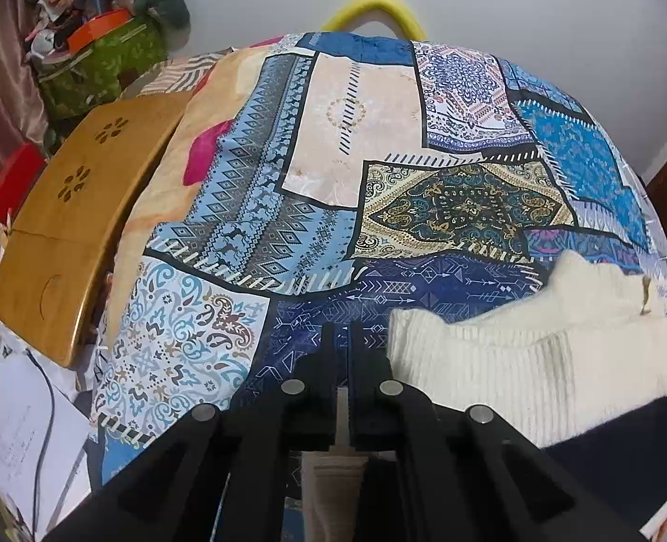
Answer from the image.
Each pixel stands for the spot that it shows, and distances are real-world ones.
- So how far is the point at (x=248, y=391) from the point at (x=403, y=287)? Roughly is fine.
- Approximately 12 cm.
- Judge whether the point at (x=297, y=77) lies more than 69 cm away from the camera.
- Nope.
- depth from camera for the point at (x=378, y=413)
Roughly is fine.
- 7 cm or so.
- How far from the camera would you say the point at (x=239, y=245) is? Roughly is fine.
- Around 24 cm.
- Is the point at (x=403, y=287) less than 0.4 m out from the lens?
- Yep.
